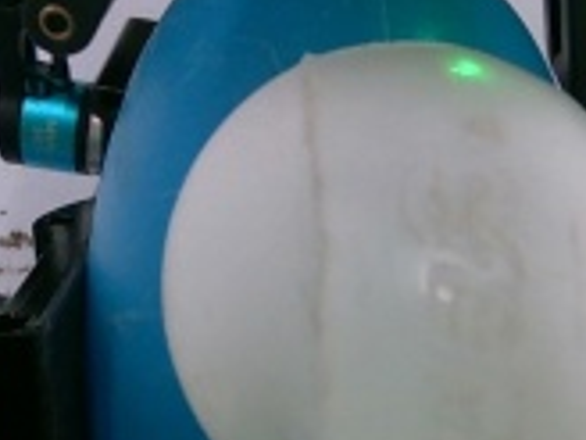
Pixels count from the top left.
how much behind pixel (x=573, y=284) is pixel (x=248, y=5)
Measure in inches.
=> 0.9 in
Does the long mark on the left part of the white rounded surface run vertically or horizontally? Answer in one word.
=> Vertically
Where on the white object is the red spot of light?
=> The spot is green, near the top.
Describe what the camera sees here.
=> A large, smooth white rounded object with faint brownish marks fills much of the view, in front of a bigger blue curved surface. Black mechanical parts show along the left side, one with a shiny teal band, against a pale background. A small bright green spot of light glows near the top of the white object.
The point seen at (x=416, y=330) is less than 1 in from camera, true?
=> nope
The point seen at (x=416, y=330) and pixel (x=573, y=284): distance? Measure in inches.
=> 0.5 in
